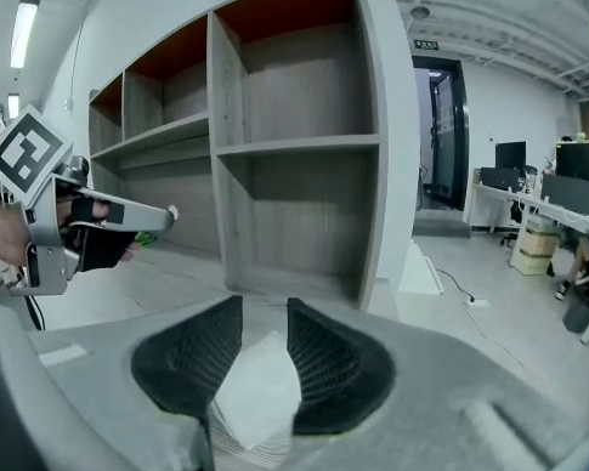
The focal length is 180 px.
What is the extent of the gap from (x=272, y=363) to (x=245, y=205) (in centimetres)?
29.3

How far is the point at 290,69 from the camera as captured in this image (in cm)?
28.7

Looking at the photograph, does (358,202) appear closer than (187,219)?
Yes

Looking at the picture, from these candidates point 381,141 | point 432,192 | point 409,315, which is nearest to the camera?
point 381,141

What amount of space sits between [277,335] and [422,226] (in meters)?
3.08

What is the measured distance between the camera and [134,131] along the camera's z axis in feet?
1.06

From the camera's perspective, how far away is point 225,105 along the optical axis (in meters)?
0.26

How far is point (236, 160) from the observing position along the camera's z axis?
0.32 meters

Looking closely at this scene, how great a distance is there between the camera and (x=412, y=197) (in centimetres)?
33.0

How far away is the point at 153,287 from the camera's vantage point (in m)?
0.34

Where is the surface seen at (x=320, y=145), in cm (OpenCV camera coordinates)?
(3.6, -11.6, 22.1)

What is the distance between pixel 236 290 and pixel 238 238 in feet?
0.35

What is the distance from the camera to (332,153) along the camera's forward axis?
337mm

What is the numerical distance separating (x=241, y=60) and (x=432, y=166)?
391.2 centimetres

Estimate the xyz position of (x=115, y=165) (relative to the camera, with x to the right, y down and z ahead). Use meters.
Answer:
(-0.692, -0.254, 0.482)

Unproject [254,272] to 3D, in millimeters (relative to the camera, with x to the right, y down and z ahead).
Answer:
(-93, 89, 428)

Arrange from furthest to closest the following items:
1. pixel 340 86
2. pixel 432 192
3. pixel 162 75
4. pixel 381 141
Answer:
pixel 432 192 > pixel 162 75 > pixel 340 86 > pixel 381 141

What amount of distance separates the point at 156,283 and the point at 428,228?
324.2cm

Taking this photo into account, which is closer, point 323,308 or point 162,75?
point 323,308

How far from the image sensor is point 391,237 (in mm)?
369

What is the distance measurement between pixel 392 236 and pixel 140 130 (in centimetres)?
67.7

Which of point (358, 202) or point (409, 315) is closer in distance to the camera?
point (358, 202)

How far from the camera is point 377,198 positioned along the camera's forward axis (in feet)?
0.77
